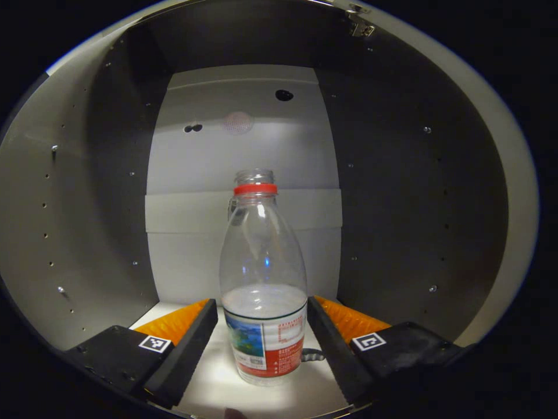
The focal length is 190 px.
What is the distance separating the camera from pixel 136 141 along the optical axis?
0.227 metres

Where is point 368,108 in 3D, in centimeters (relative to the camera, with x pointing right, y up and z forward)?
(12.7, 15.5, 19.8)

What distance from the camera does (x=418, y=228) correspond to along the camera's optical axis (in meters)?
0.143

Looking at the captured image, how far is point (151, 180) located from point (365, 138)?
357 millimetres

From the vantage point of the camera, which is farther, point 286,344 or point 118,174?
point 118,174

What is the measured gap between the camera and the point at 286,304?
105 millimetres

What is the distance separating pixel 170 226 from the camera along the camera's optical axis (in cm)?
27.0

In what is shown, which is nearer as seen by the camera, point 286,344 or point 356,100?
point 286,344

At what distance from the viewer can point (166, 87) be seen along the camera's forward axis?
28.3cm

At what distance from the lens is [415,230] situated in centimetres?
14.8

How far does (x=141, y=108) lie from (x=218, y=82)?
0.595 feet

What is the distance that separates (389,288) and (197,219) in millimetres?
298

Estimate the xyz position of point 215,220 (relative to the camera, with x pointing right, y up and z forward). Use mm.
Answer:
(-101, -20, 284)

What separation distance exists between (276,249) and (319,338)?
0.081m

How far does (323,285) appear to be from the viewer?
0.310m

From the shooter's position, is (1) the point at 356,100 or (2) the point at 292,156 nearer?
(1) the point at 356,100

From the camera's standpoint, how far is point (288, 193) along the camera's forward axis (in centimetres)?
30.2

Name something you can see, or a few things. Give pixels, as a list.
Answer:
- clear plastic bottle [263, 273]
- pale cabinet floor [214, 387]
